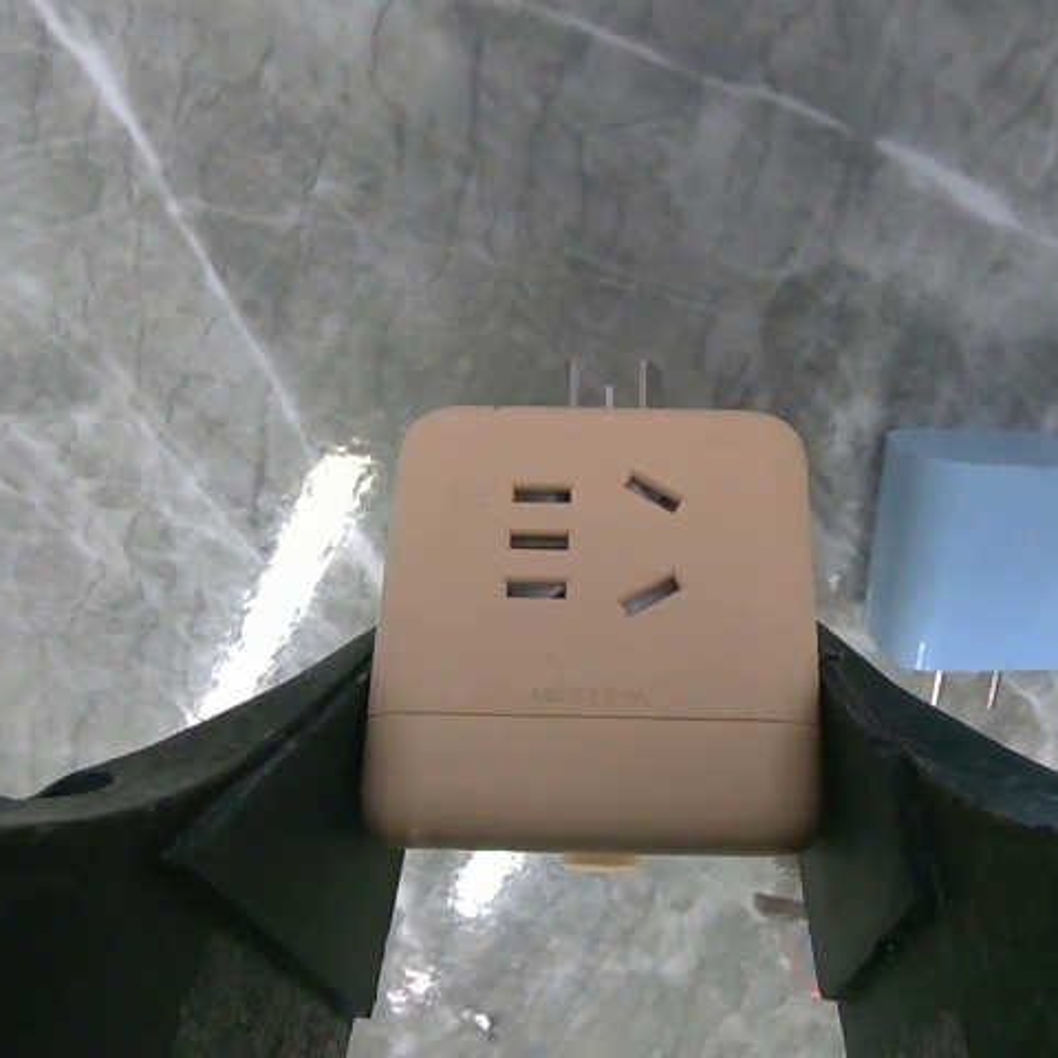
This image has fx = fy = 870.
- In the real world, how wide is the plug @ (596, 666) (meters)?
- Best guess: 0.053 meters.
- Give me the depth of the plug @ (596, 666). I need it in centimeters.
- Roughly 10.3 centimeters.
